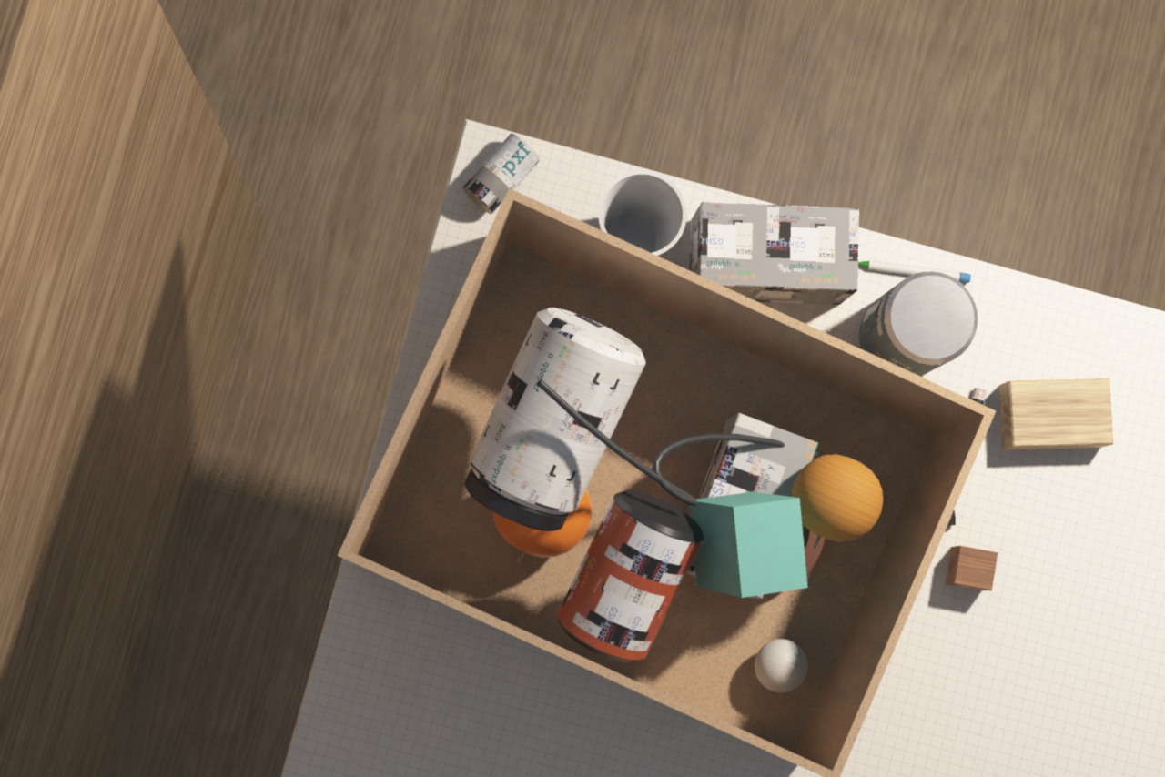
From the lens, the battery at (501, 173) is about 1.6 m away.
The block at (1056, 414) and the spot at pixel (731, 447) are 0.3 m apart.
In this image, the depth of the can at (920, 322) is roughly 1.6 m.
The block at (1056, 414) is at a depth of 1.6 m.
Of the jar at (537, 434) and the spot at pixel (1098, 35), the lower depth value goes to the jar at (537, 434).
Relative to the camera, the spot at pixel (1163, 71) sits at a depth of 2.6 m.
The segment joining the jar at (537, 434) and the can at (920, 322) has a length of 0.3 m.
